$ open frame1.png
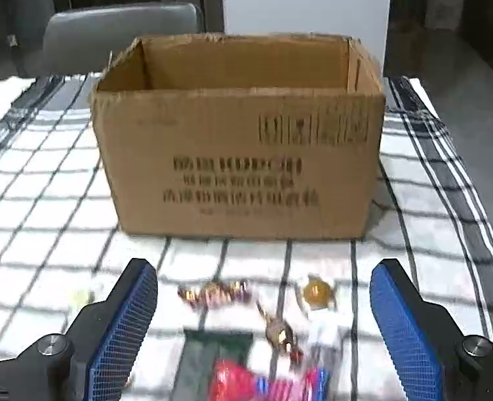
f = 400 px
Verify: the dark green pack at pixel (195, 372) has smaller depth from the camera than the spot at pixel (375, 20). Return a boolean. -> true
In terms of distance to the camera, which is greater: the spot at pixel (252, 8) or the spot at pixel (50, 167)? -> spot at pixel (252, 8)
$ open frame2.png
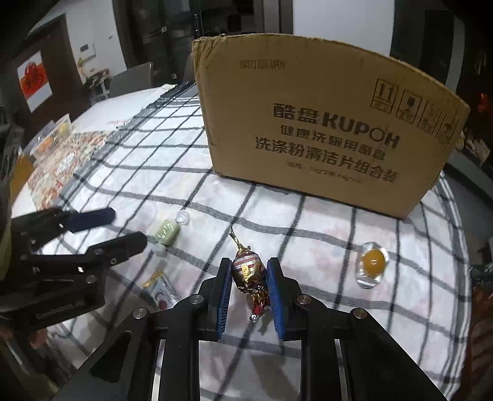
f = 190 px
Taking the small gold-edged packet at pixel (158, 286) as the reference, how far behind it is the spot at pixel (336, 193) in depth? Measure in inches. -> 1.4
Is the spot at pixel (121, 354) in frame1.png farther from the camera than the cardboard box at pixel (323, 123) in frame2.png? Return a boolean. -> false
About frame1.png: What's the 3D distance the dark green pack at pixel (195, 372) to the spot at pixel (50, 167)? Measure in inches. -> 13.9
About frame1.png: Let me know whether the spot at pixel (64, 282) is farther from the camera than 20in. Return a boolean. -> false
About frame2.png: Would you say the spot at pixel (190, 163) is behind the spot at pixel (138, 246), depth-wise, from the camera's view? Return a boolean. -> true
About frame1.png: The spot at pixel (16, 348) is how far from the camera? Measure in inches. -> 11.7
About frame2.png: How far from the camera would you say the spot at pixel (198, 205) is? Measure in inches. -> 8.0
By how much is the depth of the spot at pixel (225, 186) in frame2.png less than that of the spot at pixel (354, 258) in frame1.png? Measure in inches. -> 5.8
